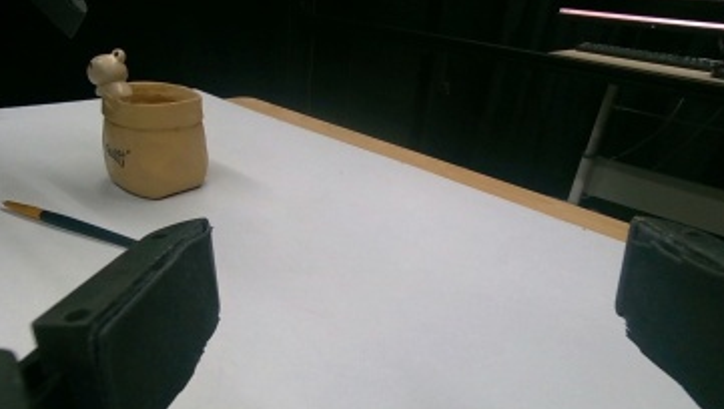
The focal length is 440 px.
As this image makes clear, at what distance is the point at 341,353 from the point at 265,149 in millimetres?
312

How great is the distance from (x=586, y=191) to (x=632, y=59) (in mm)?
526

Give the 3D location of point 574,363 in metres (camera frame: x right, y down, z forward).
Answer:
(0.117, 0.088, 0.234)

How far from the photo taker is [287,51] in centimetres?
153.0

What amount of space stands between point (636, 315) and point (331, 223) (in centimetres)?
27.7

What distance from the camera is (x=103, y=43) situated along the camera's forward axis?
3.665 feet

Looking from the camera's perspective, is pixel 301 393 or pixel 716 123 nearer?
pixel 301 393

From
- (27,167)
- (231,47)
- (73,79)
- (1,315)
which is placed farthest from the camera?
(231,47)

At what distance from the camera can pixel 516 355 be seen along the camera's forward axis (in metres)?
0.23

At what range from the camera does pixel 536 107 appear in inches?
78.51

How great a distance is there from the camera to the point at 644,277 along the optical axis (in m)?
0.08

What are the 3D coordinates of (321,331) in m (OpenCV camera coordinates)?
(-0.022, 0.069, 0.238)

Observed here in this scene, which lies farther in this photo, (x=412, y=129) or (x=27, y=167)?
(x=412, y=129)

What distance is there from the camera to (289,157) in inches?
18.68

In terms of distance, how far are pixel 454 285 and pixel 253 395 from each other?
148 millimetres

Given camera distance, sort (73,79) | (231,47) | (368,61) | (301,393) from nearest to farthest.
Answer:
(301,393)
(73,79)
(231,47)
(368,61)

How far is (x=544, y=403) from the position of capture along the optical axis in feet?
0.68

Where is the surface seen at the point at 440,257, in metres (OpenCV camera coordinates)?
(0.058, 0.039, 0.319)

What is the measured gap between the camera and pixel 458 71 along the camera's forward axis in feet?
5.55

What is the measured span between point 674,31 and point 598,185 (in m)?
0.59

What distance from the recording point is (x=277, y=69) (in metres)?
1.58

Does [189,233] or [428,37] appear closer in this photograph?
[189,233]

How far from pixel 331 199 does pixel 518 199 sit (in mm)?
213
